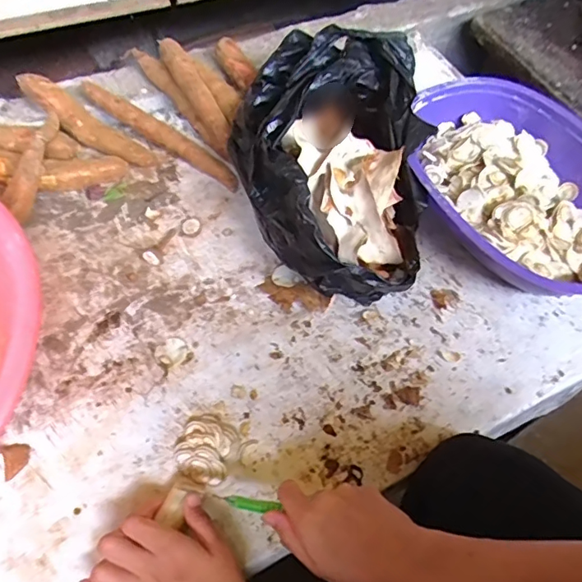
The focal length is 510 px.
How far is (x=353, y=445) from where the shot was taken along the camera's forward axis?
457mm

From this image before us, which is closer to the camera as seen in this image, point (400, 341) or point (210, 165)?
point (400, 341)

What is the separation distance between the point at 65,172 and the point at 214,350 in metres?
0.28

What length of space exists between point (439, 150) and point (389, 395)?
300mm

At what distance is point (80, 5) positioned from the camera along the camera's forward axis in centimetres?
72.4

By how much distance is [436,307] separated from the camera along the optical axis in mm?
528

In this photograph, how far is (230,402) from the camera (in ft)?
1.55

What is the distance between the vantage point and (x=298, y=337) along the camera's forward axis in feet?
1.67

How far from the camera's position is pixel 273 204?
500 mm

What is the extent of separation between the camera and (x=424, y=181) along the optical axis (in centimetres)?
52.7

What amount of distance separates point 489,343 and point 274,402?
224mm

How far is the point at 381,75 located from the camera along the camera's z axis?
1.895 feet

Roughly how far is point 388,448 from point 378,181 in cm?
26.6

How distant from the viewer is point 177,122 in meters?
0.67

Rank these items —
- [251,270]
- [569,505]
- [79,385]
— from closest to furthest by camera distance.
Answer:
[569,505] < [79,385] < [251,270]

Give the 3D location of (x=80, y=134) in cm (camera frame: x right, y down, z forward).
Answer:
(-25.7, -19.2, 62.5)

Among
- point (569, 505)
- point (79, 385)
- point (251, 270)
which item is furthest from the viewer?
point (251, 270)

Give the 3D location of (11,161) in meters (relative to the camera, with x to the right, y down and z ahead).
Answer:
(-0.313, -0.145, 0.572)

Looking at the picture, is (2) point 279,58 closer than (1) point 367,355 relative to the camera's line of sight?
No

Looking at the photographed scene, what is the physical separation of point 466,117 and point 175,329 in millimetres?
434

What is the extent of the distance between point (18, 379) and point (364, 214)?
327 mm

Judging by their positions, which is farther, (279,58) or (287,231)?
(279,58)

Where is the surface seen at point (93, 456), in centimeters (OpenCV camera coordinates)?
(-17.2, 14.4, 44.5)
